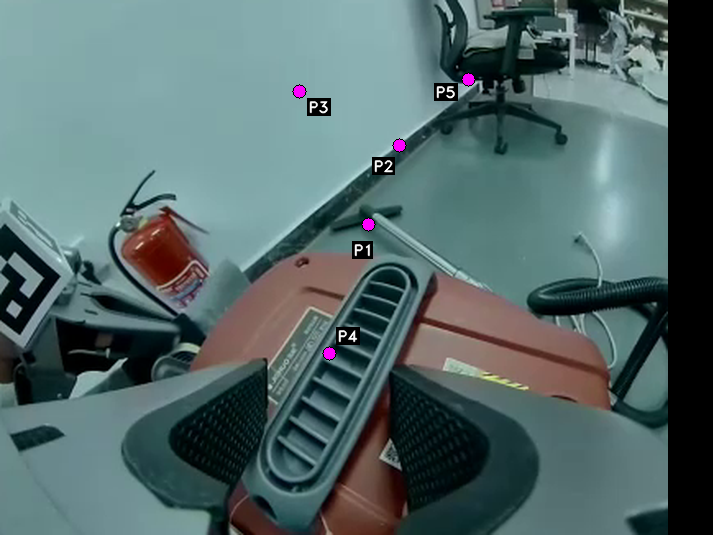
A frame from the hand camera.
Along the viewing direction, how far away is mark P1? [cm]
about 85.2cm

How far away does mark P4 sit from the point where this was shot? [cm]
about 11.0cm

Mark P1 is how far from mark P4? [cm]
about 77.6cm

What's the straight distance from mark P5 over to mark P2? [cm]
about 51.0cm

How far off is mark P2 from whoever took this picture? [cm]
about 105.2cm

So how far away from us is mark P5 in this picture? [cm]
about 93.2cm

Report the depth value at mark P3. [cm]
about 61.6cm

